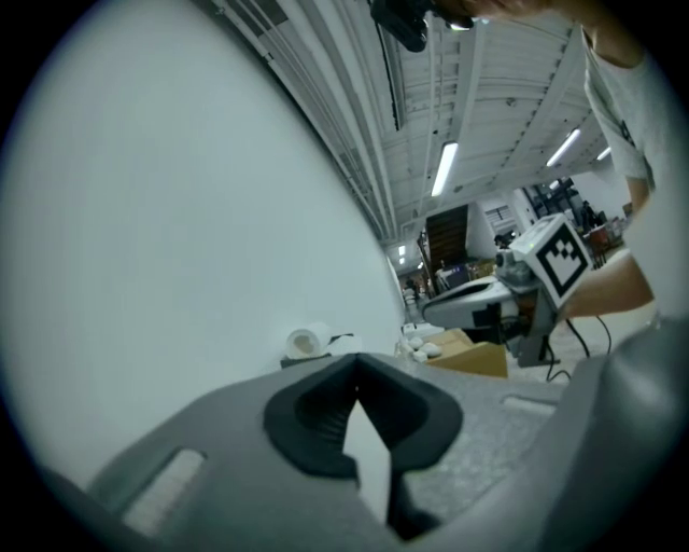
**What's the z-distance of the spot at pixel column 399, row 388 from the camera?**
around 66 millimetres

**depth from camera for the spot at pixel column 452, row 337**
around 1203 millimetres

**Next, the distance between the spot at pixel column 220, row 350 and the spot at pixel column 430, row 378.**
around 222 millimetres

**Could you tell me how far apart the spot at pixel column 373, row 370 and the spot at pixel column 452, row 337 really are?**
around 1489 millimetres

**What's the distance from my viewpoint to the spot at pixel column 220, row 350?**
around 156 millimetres

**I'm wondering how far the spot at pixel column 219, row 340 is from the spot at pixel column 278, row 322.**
around 116 millimetres

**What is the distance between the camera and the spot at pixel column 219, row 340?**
around 160 millimetres

